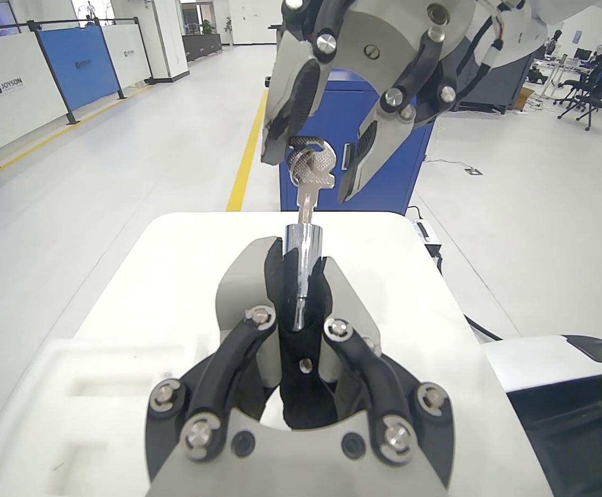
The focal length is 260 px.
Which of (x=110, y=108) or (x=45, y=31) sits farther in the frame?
(x=110, y=108)

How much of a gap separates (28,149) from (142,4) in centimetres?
351.9

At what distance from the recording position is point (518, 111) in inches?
156.31

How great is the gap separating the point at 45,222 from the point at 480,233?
2.839 m

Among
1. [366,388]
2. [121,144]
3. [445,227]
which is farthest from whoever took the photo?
[121,144]

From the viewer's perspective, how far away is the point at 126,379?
28.9 centimetres

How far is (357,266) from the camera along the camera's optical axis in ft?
1.598

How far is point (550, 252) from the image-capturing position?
1.489 meters

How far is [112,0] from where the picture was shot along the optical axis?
4.180 metres

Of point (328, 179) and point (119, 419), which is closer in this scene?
point (328, 179)

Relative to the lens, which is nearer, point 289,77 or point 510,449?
point 289,77

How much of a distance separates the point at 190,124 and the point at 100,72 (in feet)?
7.053

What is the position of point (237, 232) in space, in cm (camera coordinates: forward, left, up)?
(56.5, 13.9, 3.4)

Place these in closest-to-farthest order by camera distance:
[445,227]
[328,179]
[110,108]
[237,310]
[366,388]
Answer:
1. [366,388]
2. [237,310]
3. [328,179]
4. [445,227]
5. [110,108]

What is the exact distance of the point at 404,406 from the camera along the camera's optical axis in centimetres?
6.2

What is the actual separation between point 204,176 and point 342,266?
6.436 ft

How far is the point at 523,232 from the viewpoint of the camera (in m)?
1.637

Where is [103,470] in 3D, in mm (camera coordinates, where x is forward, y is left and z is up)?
(218, 190, -213)

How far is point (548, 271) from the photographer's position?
1.370 m

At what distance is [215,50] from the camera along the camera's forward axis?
20.226ft

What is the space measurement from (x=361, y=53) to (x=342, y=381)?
0.154 metres

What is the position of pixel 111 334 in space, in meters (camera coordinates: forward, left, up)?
(0.368, 0.283, -0.128)

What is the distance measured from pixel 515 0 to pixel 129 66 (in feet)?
19.861
